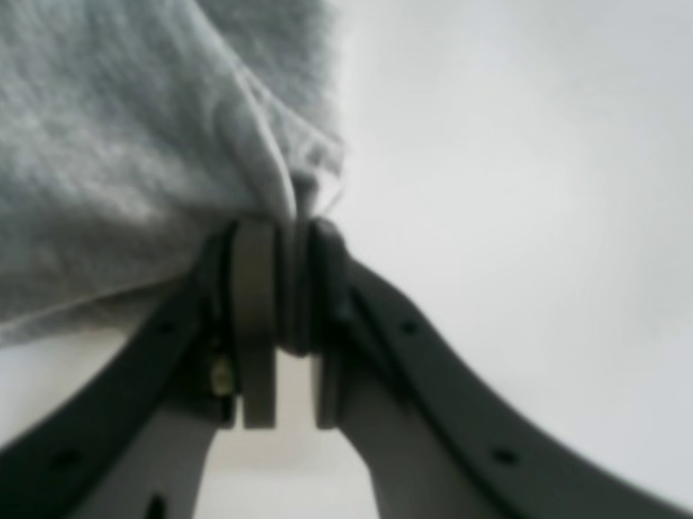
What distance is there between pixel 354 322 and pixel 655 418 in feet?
0.364

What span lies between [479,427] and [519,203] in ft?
0.265

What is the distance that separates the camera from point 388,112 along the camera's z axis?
0.405ft

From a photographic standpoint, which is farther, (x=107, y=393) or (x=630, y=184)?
(x=630, y=184)

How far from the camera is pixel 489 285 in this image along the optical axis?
135 millimetres

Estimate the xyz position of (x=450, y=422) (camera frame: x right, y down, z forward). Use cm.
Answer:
(1.3, 2.1, 6.4)

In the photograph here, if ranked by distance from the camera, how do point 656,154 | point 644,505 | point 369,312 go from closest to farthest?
point 644,505 → point 369,312 → point 656,154

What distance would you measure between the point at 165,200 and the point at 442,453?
0.267 ft

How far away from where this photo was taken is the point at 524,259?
134mm

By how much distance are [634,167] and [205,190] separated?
105 mm

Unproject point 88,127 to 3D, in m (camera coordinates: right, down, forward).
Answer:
(-0.058, -0.030, 0.107)

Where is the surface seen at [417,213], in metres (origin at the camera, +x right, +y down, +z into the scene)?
(0.018, -0.012, 0.130)

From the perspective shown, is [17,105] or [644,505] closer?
[644,505]

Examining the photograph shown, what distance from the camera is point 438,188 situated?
0.129 m

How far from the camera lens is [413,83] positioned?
0.402 ft

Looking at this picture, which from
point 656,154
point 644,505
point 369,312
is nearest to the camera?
point 644,505

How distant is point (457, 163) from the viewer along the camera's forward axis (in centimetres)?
12.8

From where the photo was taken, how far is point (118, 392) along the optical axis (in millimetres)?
65

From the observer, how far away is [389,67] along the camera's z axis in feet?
0.397

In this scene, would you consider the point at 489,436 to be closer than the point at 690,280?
Yes

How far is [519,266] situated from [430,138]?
0.133 ft

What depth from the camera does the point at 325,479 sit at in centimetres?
13.9
